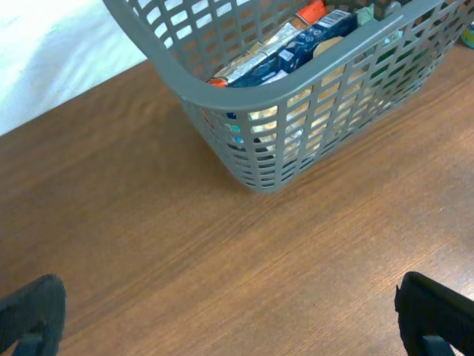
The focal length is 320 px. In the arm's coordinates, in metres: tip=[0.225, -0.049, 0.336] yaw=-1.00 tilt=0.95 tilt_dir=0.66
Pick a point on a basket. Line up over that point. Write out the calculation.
Basket: at (183, 26)
Spot straight below the gripper: (273, 335)
Error right in the picture ≈ -0.106 m
Error up in the picture ≈ 0.387 m
Picture right, in the arm's axes = (cos(yaw), sin(yaw)) = (cos(-1.00), sin(-1.00)) = (0.540, -0.841)
Picture up, in the arm's axes = (-sin(yaw), cos(yaw)) = (0.841, 0.540)
Move = error right × picture right + error up × picture up = -0.106 × (0.540, -0.841) + 0.387 × (0.841, 0.540) = (0.268, 0.298) m
Goal = tip + move = (0.225, -0.049) + (0.268, 0.298) = (0.493, 0.249) m
Length of the move = √(0.268² + 0.298²) = 0.401 m
Lined up before moving (within 0.02 m)? 0.401 ≥ 0.02, so no
